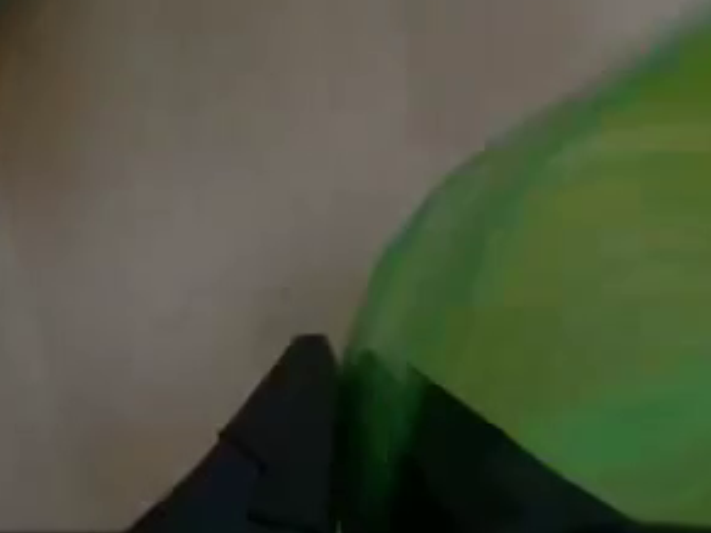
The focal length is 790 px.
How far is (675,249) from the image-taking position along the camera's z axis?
0.505 feet

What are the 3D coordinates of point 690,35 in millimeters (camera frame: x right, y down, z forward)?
(70, -49, 175)

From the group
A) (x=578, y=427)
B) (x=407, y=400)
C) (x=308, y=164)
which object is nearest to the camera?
(x=407, y=400)

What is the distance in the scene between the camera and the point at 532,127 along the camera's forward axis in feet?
0.558

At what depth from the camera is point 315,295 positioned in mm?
166

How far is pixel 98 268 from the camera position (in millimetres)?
161

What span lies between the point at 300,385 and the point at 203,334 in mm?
77

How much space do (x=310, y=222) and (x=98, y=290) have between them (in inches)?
1.83

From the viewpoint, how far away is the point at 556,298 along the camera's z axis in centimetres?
15.1

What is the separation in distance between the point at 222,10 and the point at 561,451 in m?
0.112

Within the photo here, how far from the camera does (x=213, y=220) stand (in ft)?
0.540

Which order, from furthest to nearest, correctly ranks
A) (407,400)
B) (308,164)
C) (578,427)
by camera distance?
(308,164) → (578,427) → (407,400)

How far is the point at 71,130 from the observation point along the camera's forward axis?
16.3cm

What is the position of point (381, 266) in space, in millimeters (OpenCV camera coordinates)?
(5, 0, 167)

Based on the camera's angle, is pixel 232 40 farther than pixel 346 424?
Yes

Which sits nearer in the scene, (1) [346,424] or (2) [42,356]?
(1) [346,424]

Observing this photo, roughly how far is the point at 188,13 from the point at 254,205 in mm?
45

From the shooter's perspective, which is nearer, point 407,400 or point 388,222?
point 407,400

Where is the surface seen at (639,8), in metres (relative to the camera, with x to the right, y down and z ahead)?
(0.061, -0.056, 0.180)

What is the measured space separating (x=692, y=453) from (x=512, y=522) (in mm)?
101

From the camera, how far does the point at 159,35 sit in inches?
6.57

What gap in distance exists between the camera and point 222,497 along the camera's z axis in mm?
64

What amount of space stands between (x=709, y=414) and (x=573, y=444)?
26 millimetres
